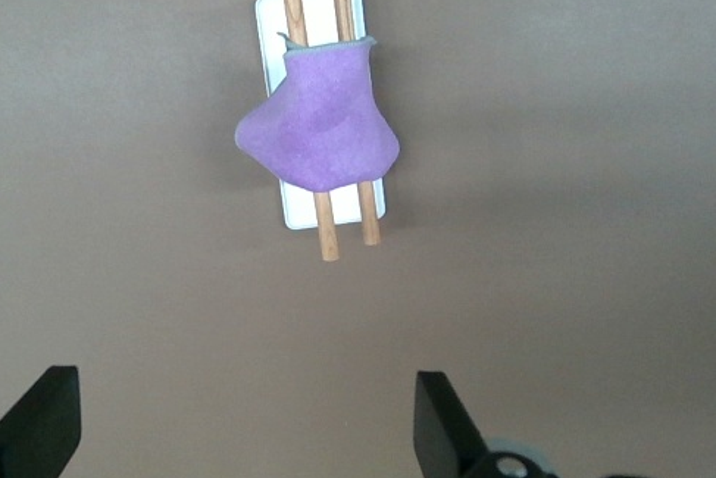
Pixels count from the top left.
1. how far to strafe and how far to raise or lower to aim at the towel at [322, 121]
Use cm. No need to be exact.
right: 4, up: 9
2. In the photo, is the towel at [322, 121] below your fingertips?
no
